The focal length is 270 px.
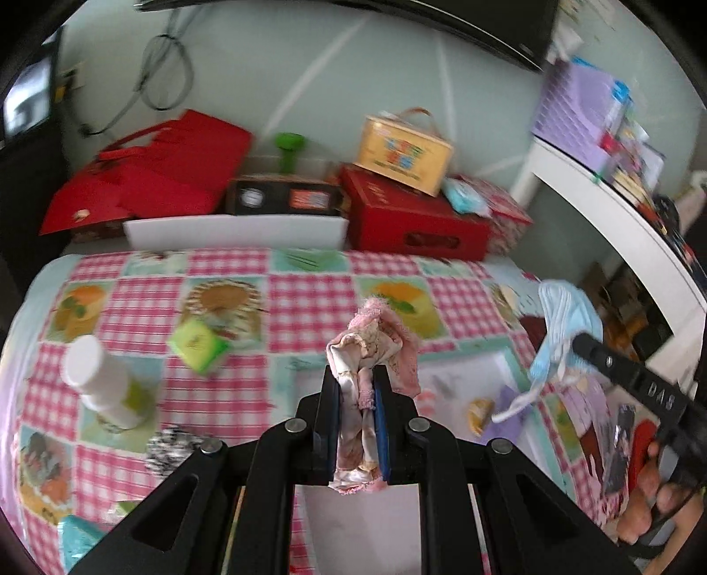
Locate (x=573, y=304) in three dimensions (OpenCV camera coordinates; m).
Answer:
(0.164, 0.001, 0.151)

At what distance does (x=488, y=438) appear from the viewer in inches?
9.25

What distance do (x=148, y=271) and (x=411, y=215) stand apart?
1.539 feet

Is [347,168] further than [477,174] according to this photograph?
No

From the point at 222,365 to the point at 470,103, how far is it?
80.6 cm

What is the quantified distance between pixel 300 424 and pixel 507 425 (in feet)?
0.887

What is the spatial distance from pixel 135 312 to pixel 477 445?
0.378 meters

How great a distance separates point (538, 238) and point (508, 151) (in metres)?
0.468

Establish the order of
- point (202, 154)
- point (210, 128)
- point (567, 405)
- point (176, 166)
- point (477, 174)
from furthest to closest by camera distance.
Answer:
point (477, 174) → point (210, 128) → point (202, 154) → point (176, 166) → point (567, 405)

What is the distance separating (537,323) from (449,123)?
55.5cm

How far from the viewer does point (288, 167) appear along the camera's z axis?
0.590 metres

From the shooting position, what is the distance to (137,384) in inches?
7.56

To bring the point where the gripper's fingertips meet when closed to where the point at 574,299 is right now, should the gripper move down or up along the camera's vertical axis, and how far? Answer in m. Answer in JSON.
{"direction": "up", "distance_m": 0.039}

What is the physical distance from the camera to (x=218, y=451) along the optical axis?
0.214 feet

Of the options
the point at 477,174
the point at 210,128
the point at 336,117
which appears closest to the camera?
the point at 210,128

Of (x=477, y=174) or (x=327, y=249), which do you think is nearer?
(x=327, y=249)

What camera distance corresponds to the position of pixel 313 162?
618 millimetres

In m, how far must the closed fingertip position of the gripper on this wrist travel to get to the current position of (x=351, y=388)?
0.027

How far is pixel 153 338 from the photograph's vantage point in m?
0.257

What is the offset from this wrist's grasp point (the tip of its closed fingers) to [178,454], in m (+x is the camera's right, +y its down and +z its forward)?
(-0.140, 0.086, 0.030)

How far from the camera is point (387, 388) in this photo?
9.9 cm

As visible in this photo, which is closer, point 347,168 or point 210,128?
point 210,128

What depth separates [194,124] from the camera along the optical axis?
1.336ft

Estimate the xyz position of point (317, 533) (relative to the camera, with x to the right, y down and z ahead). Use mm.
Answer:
(-31, 198, 171)

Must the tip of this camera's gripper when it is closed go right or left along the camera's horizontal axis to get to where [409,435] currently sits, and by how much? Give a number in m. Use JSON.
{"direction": "right", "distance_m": 0.018}

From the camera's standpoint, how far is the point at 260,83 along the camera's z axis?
440 mm

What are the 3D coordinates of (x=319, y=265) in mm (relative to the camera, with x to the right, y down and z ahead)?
(-48, -57, 391)
